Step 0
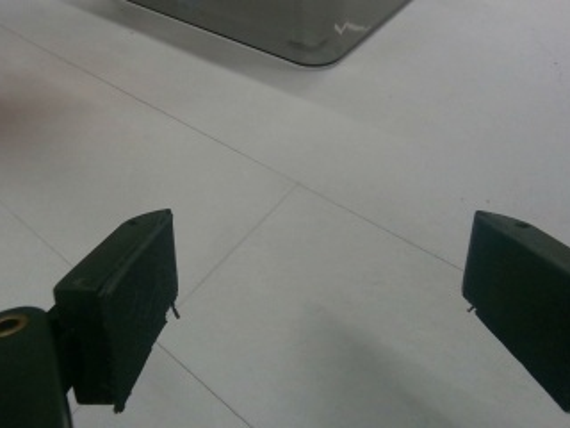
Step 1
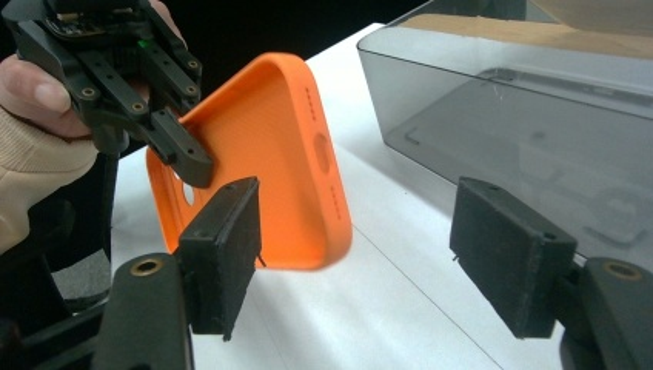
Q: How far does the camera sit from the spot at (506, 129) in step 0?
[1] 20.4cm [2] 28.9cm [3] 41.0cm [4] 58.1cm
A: [1] 20.4cm
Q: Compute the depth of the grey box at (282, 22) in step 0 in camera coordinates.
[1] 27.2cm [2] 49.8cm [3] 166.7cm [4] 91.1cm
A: [1] 27.2cm
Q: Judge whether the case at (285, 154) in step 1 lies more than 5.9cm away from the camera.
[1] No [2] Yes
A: [2] Yes
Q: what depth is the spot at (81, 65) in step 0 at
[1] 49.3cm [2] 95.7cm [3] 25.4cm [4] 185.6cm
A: [3] 25.4cm
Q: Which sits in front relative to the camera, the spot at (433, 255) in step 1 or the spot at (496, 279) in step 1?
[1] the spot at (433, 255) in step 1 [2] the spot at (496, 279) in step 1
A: [2] the spot at (496, 279) in step 1
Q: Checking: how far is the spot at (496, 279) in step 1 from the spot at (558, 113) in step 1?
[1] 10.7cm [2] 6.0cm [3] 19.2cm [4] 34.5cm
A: [1] 10.7cm
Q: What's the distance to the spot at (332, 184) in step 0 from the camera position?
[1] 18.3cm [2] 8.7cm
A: [1] 18.3cm
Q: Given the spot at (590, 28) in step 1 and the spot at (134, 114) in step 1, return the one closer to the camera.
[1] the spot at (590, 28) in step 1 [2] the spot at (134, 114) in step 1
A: [2] the spot at (134, 114) in step 1
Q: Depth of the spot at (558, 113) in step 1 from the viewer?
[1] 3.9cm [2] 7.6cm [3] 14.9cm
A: [3] 14.9cm
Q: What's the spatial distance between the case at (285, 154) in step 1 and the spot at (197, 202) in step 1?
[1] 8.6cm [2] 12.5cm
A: [1] 8.6cm
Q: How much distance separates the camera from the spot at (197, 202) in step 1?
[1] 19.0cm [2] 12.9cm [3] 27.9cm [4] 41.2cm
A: [1] 19.0cm
